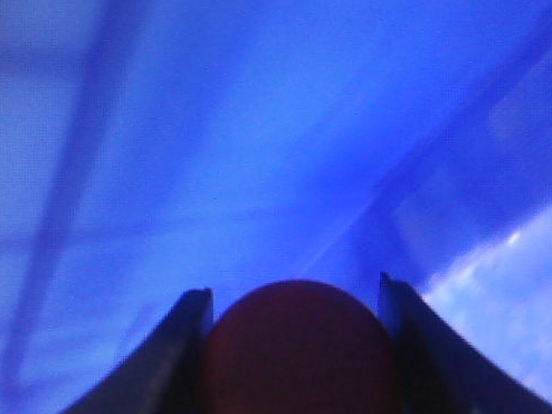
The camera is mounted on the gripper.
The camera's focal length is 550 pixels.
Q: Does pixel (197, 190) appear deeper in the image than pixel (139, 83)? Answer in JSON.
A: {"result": true}
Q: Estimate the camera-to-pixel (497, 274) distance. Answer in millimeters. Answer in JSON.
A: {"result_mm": 186}
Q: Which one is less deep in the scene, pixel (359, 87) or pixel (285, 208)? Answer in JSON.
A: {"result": "pixel (359, 87)"}
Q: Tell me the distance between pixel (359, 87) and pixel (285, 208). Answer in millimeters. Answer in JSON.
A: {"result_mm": 65}
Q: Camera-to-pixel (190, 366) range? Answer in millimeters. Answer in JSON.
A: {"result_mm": 93}
